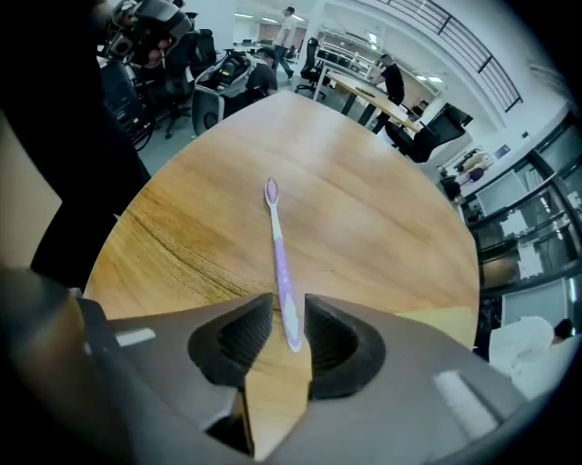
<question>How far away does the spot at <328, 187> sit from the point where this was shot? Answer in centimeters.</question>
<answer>~28.5 cm</answer>
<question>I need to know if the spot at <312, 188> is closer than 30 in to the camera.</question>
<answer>Yes</answer>
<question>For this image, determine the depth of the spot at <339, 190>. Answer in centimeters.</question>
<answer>~28.8 cm</answer>
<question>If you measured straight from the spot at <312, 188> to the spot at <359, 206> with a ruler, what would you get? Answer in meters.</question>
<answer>~0.113 m</answer>
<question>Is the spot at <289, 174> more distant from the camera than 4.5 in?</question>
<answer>Yes</answer>
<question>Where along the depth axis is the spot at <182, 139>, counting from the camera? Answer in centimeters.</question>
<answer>~113.1 cm</answer>
